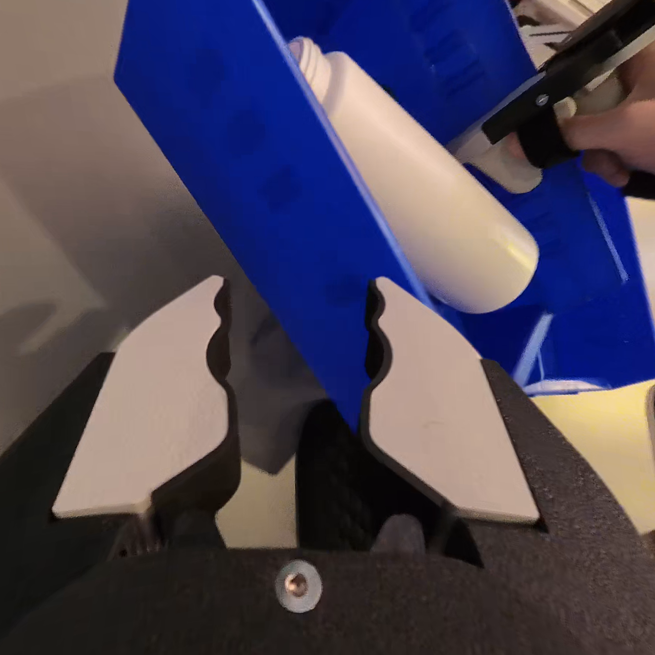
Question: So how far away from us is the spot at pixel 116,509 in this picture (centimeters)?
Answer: 6.1

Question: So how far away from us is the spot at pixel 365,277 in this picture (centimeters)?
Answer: 14.9

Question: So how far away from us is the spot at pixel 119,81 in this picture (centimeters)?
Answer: 17.3

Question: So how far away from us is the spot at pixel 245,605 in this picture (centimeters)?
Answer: 4.9

